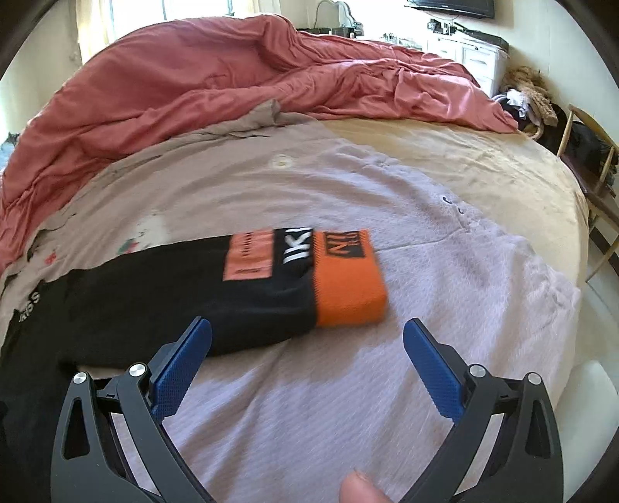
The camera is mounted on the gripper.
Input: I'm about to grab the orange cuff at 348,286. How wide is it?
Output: Around 0.049 m, I'd say.
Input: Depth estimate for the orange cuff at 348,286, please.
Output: Around 0.159 m.
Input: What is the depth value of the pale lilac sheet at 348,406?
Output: Approximately 0.120 m.
